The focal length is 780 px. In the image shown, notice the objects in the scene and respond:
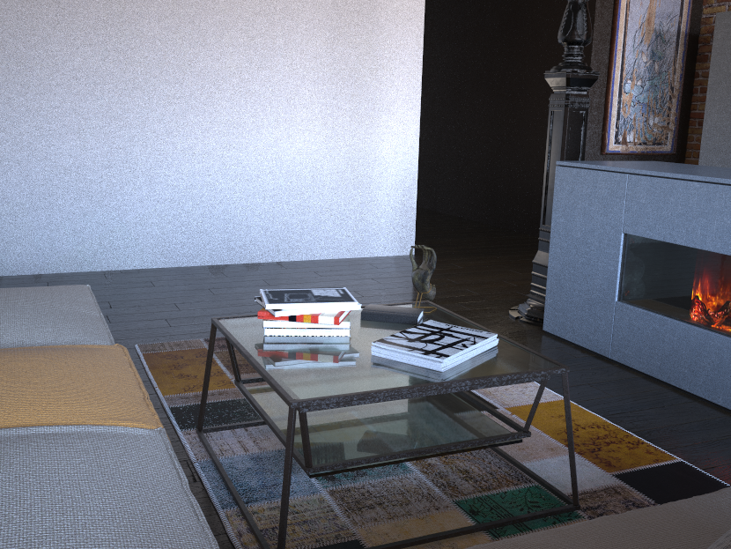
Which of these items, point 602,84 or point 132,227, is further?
point 602,84

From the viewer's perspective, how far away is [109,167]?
4.90 meters

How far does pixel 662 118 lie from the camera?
21.5ft

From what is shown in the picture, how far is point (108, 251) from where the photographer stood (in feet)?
16.4

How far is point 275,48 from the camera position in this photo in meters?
5.18

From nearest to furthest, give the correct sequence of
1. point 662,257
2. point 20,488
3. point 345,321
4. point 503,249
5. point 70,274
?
point 20,488
point 345,321
point 662,257
point 70,274
point 503,249

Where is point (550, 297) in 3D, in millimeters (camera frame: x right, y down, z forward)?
(894, 111, 3790)

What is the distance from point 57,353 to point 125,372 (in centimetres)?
20

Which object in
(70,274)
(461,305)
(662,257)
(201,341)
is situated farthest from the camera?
(70,274)

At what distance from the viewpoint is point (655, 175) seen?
3126mm

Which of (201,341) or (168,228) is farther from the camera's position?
(168,228)

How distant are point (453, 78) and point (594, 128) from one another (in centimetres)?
220

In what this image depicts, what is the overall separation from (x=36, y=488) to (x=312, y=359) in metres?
0.86

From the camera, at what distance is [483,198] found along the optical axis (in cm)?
775

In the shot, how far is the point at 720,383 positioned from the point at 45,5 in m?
4.12

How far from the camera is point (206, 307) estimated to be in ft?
13.6

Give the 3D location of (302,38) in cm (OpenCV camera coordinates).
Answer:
(-42, -158, 524)

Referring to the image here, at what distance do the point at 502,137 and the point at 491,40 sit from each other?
3.11 feet

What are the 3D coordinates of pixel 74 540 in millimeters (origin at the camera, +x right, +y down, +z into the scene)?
(-428, 391, 1142)

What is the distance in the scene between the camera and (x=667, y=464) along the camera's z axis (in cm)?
239

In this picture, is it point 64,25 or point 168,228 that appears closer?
point 64,25

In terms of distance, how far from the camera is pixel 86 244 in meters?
4.94

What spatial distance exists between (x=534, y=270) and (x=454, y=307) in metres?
0.48
